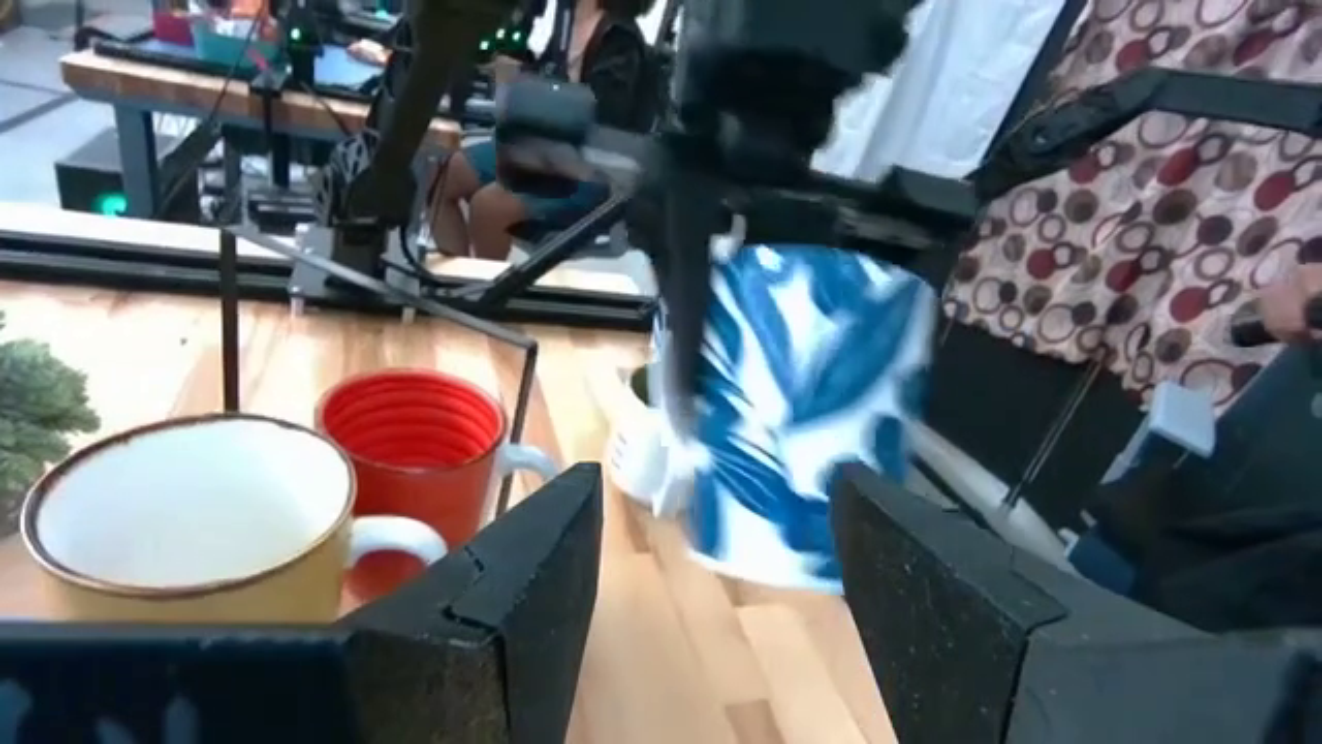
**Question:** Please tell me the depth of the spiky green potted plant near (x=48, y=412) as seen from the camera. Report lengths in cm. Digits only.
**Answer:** 34.8

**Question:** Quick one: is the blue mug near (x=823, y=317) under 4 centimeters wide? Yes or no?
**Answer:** no

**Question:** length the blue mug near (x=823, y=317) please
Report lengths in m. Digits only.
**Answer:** 0.109

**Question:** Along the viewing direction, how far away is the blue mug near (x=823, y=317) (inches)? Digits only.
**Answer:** 8.5

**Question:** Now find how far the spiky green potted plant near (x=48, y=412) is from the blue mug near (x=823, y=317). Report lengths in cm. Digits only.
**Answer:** 40.0

